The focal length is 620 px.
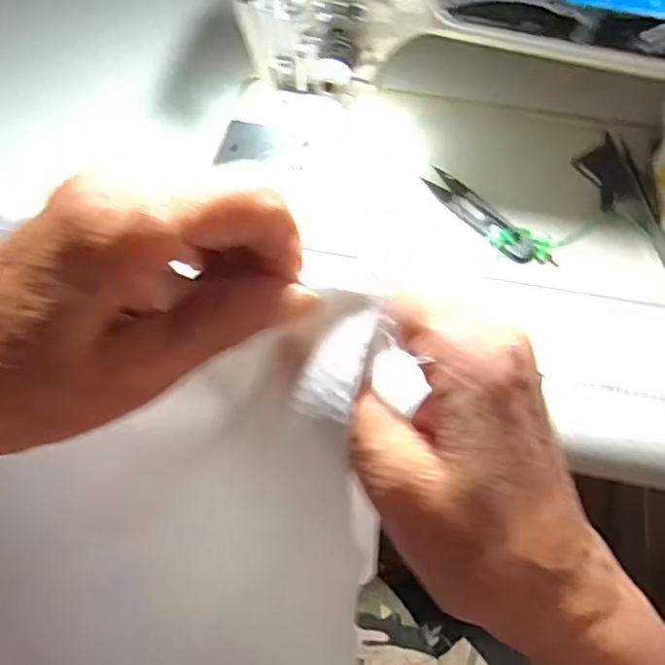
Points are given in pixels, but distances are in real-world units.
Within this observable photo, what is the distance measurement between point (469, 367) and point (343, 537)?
69mm

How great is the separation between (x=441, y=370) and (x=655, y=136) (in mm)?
386

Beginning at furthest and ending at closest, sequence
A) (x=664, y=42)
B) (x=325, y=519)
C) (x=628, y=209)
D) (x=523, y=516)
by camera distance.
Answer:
(x=628, y=209) → (x=664, y=42) → (x=325, y=519) → (x=523, y=516)

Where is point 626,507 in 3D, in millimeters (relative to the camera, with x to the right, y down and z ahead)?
(442, 264, 934)

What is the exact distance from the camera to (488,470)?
172 mm

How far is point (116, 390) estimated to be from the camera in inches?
6.51

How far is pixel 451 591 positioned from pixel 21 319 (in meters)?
0.137

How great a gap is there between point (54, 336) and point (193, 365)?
0.038m

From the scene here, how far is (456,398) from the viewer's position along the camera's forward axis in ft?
0.568

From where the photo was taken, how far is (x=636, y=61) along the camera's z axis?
0.336 m

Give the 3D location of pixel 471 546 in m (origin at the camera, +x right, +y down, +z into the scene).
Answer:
(0.039, 0.060, 0.173)

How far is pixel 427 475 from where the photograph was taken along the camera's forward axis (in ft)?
0.574

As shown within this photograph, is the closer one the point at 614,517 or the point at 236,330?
the point at 236,330

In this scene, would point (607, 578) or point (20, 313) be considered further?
point (607, 578)

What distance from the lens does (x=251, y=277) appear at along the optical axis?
0.603ft

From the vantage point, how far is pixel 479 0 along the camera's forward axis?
0.989 ft

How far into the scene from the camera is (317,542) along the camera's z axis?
202 mm

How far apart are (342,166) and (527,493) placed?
0.334 metres

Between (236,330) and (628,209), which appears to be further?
(628,209)

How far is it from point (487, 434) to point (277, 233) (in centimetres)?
8.0

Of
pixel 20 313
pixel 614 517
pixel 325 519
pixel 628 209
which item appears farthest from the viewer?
pixel 614 517

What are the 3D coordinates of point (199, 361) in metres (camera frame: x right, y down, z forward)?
(-0.038, 0.008, 0.177)

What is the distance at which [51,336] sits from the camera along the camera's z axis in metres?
0.152
